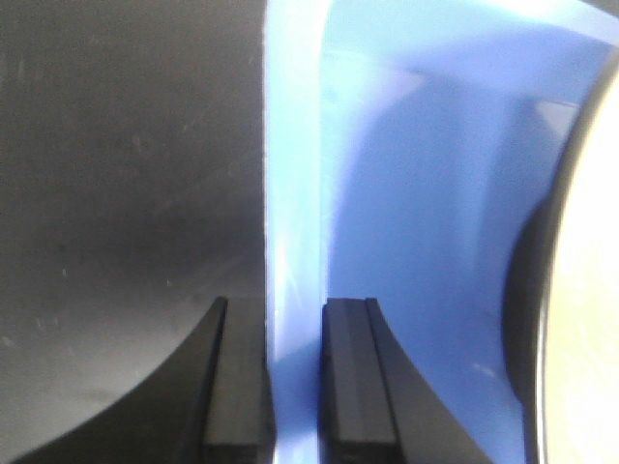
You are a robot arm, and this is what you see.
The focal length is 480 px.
Determine whether the disk at [585, 291] is positioned at a distance of less than 10cm from the camera. Return a boolean.
Answer: false
What's the depth of the spot at [565, 72] in this frame, in centimeters? Number only.
Answer: 17
Need to know if the spot at [226, 207] is further from the camera than the spot at [362, 314]. Return a boolean.
Answer: true
Depth to the spot at [508, 416], please. I need it in centimeters. Number only.
Answer: 18
Looking at this photo, what's the depth of the spot at [280, 313], in centimeters? Number only.
Answer: 9
If I'm looking through this camera, how far away is the spot at [274, 297], in centimeters? Number only.
Answer: 9
distance from camera to the spot at [427, 208], in centimeters? Number only.
Answer: 18
So how far is the disk at [585, 291] from the spot at [565, 72], in centimeters? Number only.
Answer: 8
